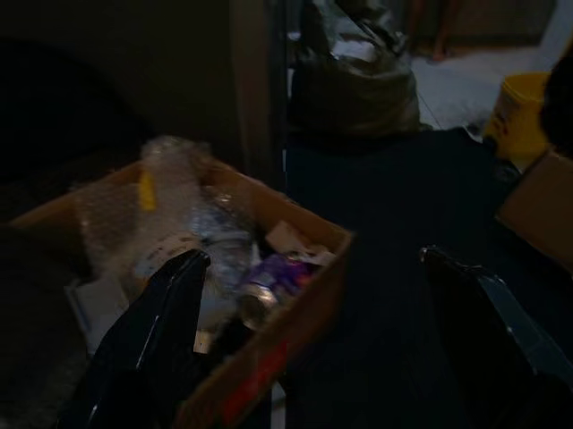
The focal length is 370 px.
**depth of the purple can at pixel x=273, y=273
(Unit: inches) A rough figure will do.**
16in

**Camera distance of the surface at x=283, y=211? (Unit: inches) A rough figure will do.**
18in

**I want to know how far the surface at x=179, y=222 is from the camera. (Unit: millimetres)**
461mm

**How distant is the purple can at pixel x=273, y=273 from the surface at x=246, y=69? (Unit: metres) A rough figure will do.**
0.35m

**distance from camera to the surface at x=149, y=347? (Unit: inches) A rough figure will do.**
3in

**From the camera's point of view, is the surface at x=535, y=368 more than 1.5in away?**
yes

